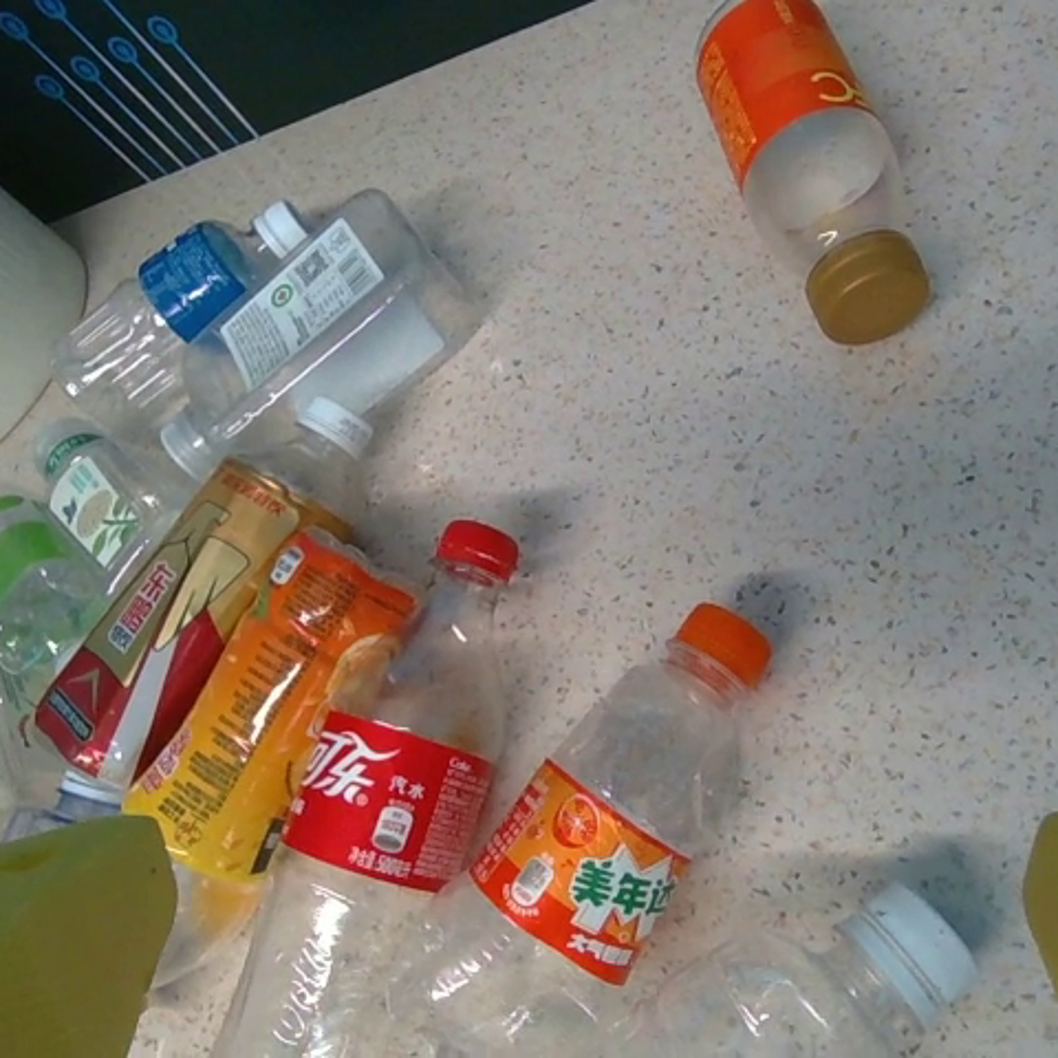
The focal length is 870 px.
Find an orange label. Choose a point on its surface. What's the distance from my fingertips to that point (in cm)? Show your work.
Where the fingertips would meet: pixel (595, 858), depth: about 9.3 cm
Orange label: pixel (772, 67), depth: about 33.0 cm
Ahead = object depth - fingertip depth = 33.0 - 9.3 = 23.7 cm
Right of the fingertips: about 7.2 cm
Down from the fingertips: about -21.6 cm
Distance = sqrt(ahead^2 + right^2 + down^2) = sqrt(23.7^2 + 7.2^2 + (-21.6)^2) = 32.9 cm
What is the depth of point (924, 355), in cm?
31.8
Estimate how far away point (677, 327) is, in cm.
37.4
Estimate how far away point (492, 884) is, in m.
0.245
